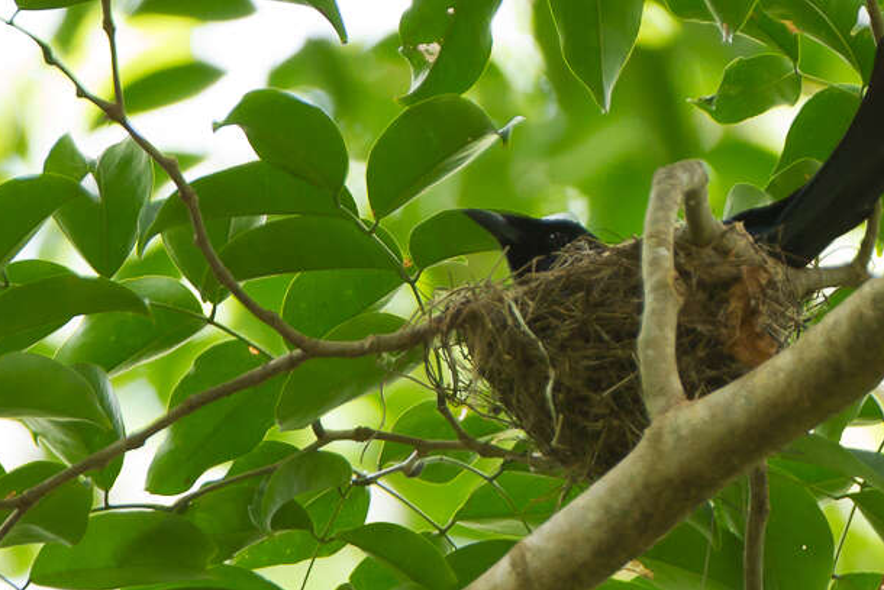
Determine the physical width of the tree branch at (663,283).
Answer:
about 0.5 inches
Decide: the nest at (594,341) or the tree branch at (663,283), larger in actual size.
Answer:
the nest
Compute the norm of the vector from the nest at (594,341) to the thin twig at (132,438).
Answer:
about 7.7 inches
